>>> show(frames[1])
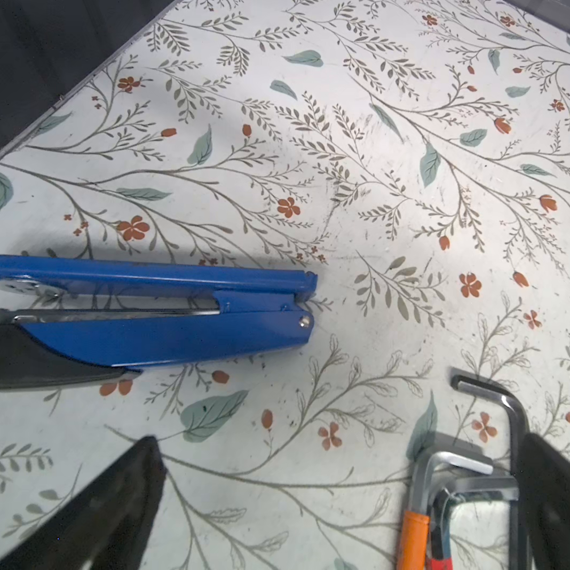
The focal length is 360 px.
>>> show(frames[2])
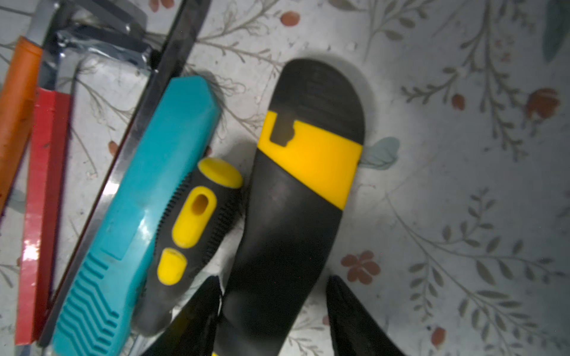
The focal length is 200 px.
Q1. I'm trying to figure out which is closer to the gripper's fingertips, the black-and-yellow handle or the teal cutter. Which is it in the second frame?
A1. The black-and-yellow handle.

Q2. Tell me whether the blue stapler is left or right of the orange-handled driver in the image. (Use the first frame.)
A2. Left.

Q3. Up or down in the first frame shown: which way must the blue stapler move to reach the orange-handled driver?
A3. Down.

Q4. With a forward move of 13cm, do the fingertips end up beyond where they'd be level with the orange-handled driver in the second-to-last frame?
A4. Yes.

